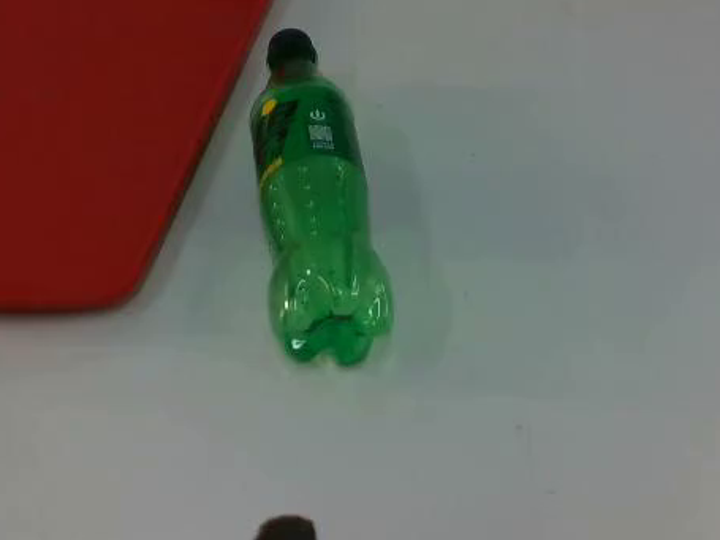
How far is the tray located at (29, 119) beyond the point at (51, 498) as seen from the camera? Report lengths in meters. Number only.
Answer: 0.180
Kindly provide the distance between the tray located at (29, 119) and the point at (200, 520). Report lengths in meters. Number only.
Answer: 0.311
Between the point at (5, 59) and the point at (105, 265), which is further from where the shot was taken?
Answer: point at (5, 59)
Would the point at (227, 342) be more than 0.3 meters from the camera in this shot? Answer yes or no.
Answer: Yes
Distance of the point at (37, 219) from the lens? Report lengths in meters. Number only.
Answer: 0.555
Compute the depth of the point at (200, 520) in camera coordinates. Report lengths in meters. Number only.
Answer: 0.428
